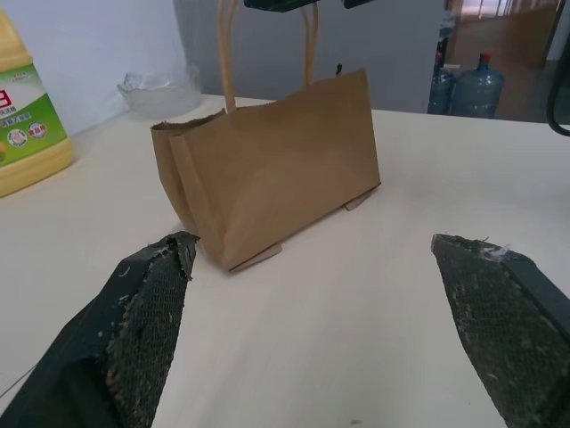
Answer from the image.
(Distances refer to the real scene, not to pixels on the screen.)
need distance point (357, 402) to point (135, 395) 191 mm.
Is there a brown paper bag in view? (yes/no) Yes.
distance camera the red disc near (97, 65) I don't see any red disc in this image.
